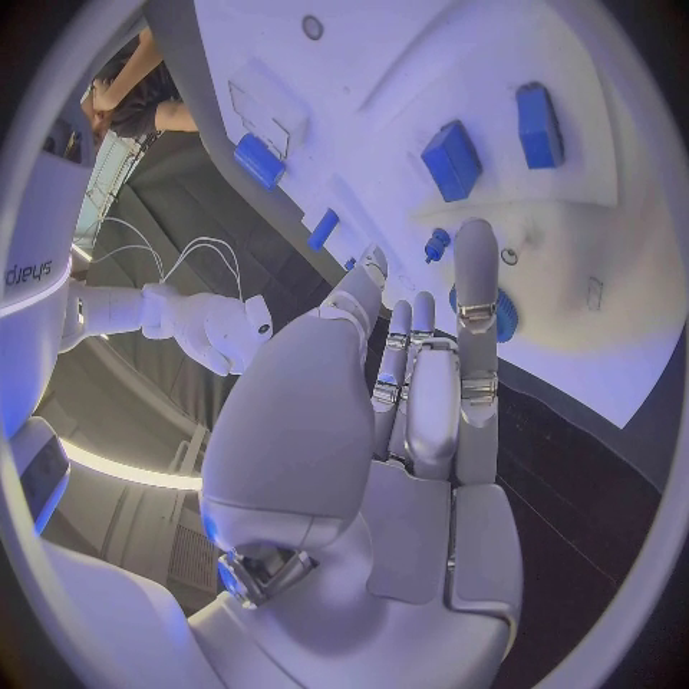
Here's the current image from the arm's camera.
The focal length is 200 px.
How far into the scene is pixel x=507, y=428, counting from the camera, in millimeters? about 522 millimeters
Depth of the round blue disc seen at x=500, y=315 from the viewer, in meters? about 0.112 meters
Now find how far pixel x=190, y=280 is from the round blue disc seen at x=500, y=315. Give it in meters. about 1.425 meters
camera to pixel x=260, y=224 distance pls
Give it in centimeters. about 110.4 centimeters
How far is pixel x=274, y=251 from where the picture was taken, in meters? about 1.170 meters
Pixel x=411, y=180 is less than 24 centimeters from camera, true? yep
